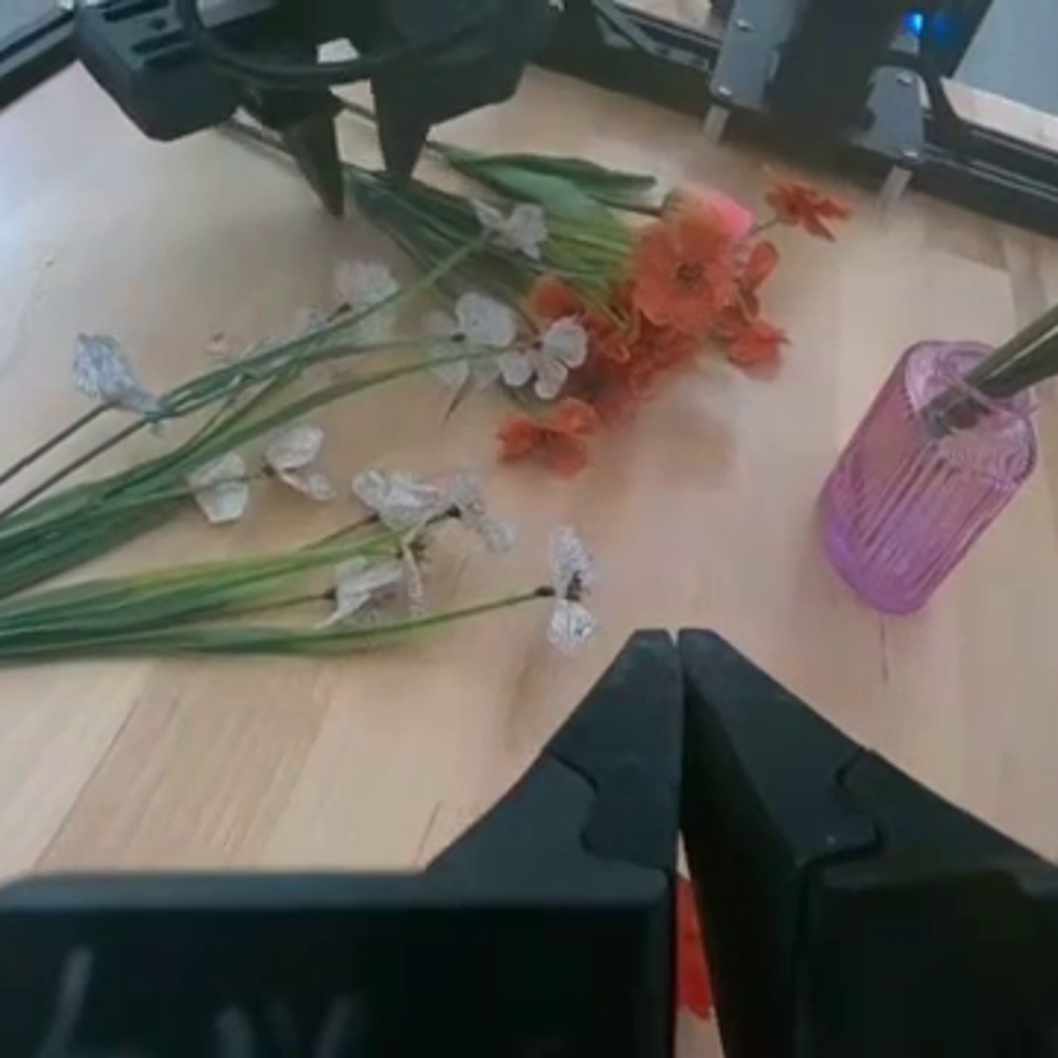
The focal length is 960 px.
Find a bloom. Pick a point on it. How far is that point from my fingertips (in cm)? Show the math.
Where the fingertips would meet: at (682, 686), depth ≈ 10.9 cm
Bloom: at (548, 442), depth ≈ 34.3 cm
Forward = object depth − fingertip depth = 34.3 − 10.9 = 23.4 cm
Right of the fingertips ≈ -2.5 cm
Down from the fingertips ≈ -4.8 cm
Straight-line distance = √(forward² + right² + down²) = √(23.4² + (-2.5)² + (-4.8)²) = 24.0 cm
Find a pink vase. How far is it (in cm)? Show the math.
Position in the image: (927, 480)
Edge pixels: (861, 423), (988, 523)
Size in the image = √((988 − 861)² + (523 − 423)²) = 162 px
Actual size ≈ 4.9 cm
Distance from the camera = focal length × actual size / size in the image = 960 × 4.9 / 162 = 29.0 cm
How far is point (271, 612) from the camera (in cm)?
27.1
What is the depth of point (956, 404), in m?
0.276
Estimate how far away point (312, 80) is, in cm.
32.0
